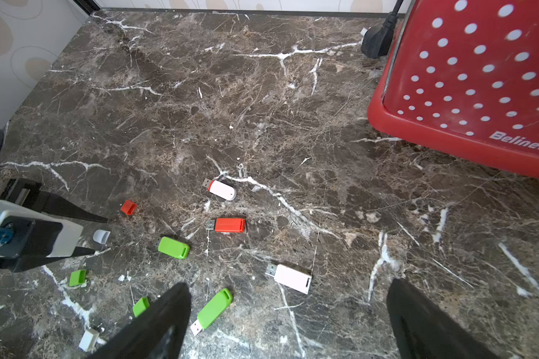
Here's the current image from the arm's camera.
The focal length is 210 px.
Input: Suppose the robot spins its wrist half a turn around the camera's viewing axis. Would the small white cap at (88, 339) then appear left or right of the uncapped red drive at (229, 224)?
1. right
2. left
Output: 1
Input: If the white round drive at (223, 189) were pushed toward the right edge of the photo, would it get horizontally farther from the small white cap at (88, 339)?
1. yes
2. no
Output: 1
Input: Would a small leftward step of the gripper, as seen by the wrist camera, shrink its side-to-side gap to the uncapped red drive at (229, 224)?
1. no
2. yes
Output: 2
